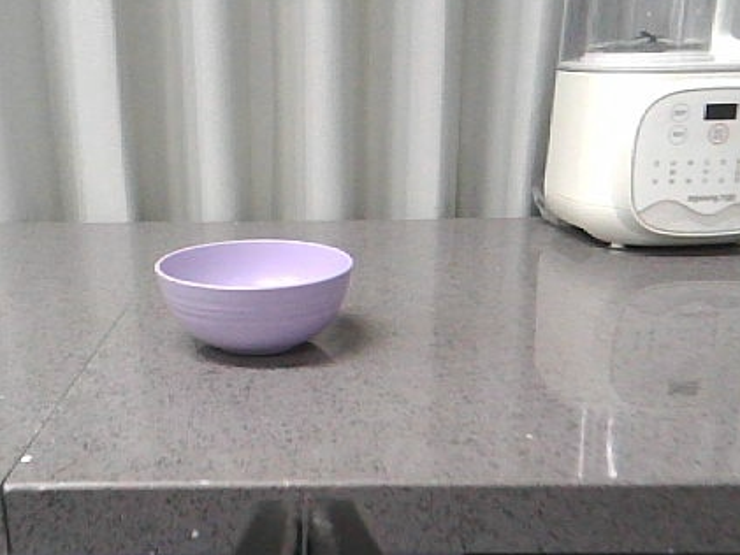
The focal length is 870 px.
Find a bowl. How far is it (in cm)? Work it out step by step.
Position in the image: (246, 295)
Opposite edges: (164, 296), (343, 296)
Apparent size = 343 − 164 = 179 px
Real size ≈ 11.5 cm
Distance from the camera = focal length × real size / apparent size = 870 × 11.5 / 179 = 55.9 cm
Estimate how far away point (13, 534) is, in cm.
42.1
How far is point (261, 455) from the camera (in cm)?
44.1
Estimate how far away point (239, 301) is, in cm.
52.8
